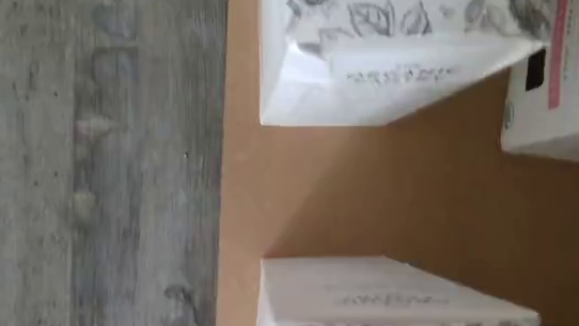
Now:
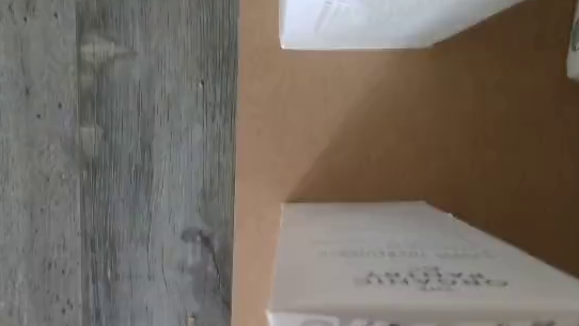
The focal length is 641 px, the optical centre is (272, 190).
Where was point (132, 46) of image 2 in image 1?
[125, 121]
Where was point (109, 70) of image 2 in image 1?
[103, 142]
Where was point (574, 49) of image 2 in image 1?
[506, 128]
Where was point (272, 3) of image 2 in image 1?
[253, 87]
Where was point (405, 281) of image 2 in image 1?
[373, 301]
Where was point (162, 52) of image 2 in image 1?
[151, 127]
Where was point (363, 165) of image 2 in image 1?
[332, 224]
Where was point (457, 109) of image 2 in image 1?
[411, 177]
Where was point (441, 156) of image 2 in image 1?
[398, 217]
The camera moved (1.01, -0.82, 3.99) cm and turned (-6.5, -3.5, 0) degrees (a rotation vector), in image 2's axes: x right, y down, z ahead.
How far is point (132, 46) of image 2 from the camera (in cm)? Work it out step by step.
Same point in image 1: (125, 121)
Lens distortion: small
Without the rotation = (125, 121) rotated by (6.5, 3.5, 0) degrees = (163, 47)
Disparity in x = 163 - 132 = 31 px
Pixels from centre = 163 - 272 = -109 px
Depth = (focal length * move right - pixels from centre * move ahead) / disparity = (641 * 1.01 - (-109) * 3.99) / 31 = (647.41 - (-434.91)) / 31 = 1082.32 / 31 = 34.9 cm
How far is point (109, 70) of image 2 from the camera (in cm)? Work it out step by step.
Same point in image 1: (103, 142)
Lens distortion: small
Without the rotation = (103, 142) rotated by (6.5, 3.5, 0) degrees = (142, 69)
Disparity in x = 142 - 109 = 33 px
Pixels from centre = 142 - 272 = -130 px
Depth = (focal length * move right - pixels from centre * move ahead) / disparity = (641 * 1.01 - (-130) * 3.99) / 33 = (647.41 - (-518.7)) / 33 = 1166.11 / 33 = 35.3 cm
